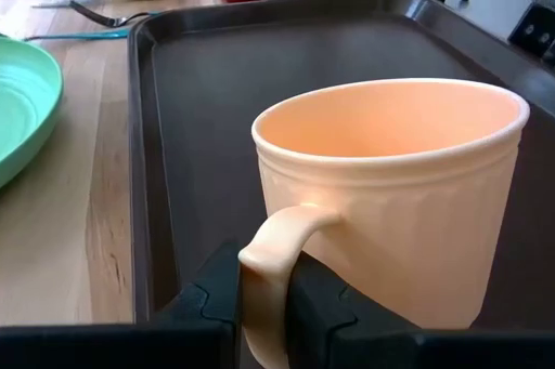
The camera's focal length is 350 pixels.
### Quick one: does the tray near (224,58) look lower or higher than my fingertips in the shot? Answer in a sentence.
In the shot, the tray near (224,58) appears higher than the fingertips.

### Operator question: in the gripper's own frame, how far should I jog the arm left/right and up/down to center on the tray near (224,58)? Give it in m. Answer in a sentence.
In the end effector's frame, pointing the fingers straight at the tray near (224,58) calls for a shift of 0.020 m left and 0.067 m up.

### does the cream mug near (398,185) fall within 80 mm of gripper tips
yes

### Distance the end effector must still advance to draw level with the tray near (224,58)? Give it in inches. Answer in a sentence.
For the fingertips to be even with the tray near (224,58), the arm must advance 11.9 in.

